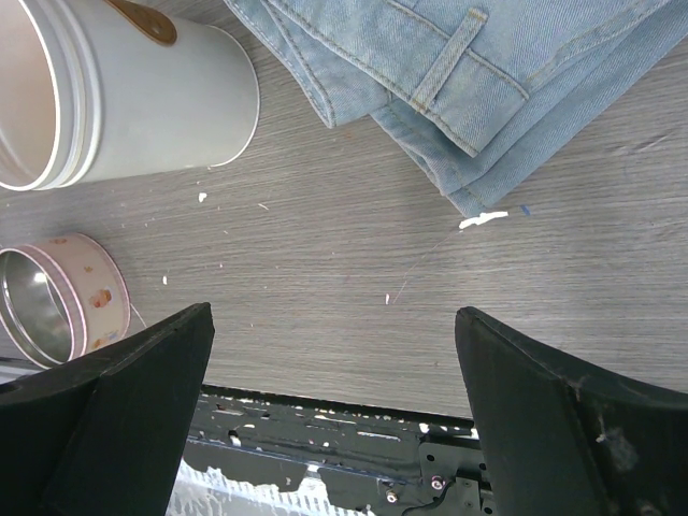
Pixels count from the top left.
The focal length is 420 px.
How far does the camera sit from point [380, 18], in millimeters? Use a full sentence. Point [380, 18] lies at roughly 241 millimeters from the camera.
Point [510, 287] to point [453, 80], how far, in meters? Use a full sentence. A straight line from point [510, 287] to point [453, 80] would be 0.134 meters long.
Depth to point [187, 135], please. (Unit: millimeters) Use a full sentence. The z-distance from the camera to point [187, 135] is 270 millimeters.
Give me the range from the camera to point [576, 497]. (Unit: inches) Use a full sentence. The distance between the lens and point [576, 497] is 2.9 inches.
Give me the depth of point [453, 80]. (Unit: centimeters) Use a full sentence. Point [453, 80] sits 23.1 centimeters from the camera.
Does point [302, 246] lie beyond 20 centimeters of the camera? Yes
